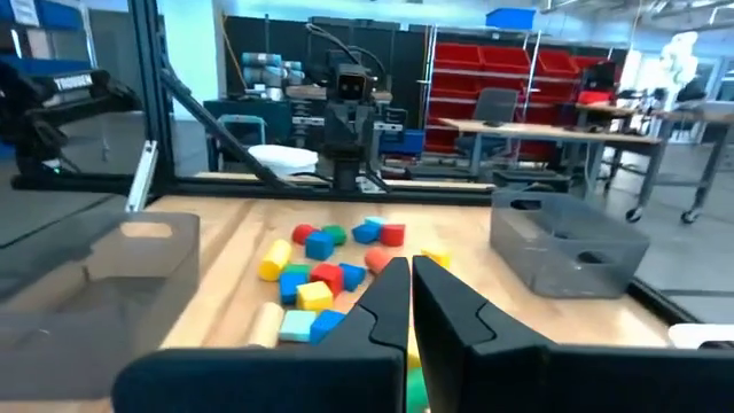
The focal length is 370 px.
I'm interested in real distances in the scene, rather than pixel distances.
pixel 447,350 / pixel 444,322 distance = 5 millimeters
straight-line distance pixel 218,228 to pixel 712,162 = 4152 millimeters
pixel 116,337 distance from pixel 466,22 = 4195 millimeters
pixel 466,22 observed depth = 3774 millimeters
